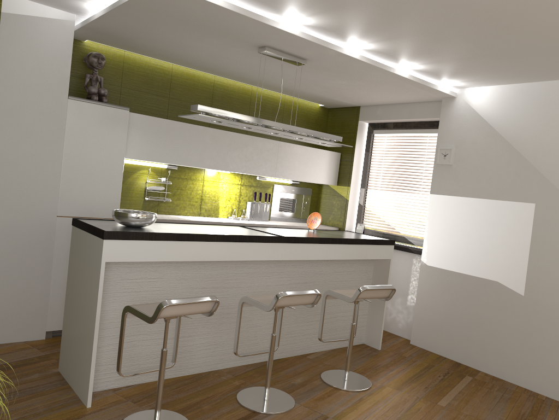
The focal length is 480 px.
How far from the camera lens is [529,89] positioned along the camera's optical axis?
446 centimetres

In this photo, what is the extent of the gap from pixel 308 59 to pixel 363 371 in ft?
9.15

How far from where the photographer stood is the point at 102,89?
442cm

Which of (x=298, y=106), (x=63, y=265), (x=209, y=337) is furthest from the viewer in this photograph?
(x=298, y=106)

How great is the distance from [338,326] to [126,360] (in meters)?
2.16

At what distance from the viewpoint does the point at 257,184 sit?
19.6 feet

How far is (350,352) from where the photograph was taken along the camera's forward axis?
13.1ft

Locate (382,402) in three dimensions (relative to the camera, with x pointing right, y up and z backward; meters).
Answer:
(0.79, -1.46, -3.68)

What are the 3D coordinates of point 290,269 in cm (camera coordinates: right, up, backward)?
(9, -53, -431)

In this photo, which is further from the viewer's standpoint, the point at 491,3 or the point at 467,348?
the point at 467,348

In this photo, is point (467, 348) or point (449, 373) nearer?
point (449, 373)

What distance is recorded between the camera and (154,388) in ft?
11.4

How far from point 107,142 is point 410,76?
284cm

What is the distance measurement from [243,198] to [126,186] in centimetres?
146

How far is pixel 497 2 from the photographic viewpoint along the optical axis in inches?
112

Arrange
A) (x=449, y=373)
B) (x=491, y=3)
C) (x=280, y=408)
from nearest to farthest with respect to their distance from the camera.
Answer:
(x=491, y=3) < (x=280, y=408) < (x=449, y=373)

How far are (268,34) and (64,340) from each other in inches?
107

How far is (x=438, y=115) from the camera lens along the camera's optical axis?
5312mm

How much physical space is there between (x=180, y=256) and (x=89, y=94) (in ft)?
6.76

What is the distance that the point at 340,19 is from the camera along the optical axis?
342 centimetres

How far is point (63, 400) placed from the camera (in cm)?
314

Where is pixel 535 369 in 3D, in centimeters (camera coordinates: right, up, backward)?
(226, -141, -428)

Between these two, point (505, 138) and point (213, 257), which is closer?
point (213, 257)
